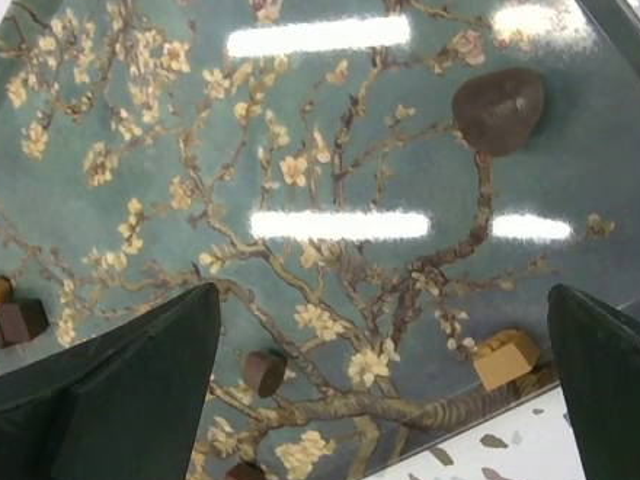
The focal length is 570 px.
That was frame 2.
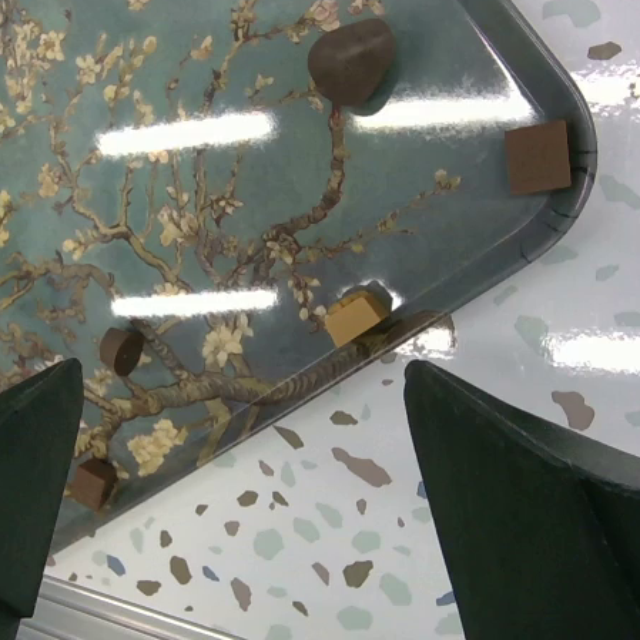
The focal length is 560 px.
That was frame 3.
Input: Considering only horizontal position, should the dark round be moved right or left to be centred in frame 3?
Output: Right
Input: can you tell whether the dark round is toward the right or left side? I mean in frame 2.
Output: Right
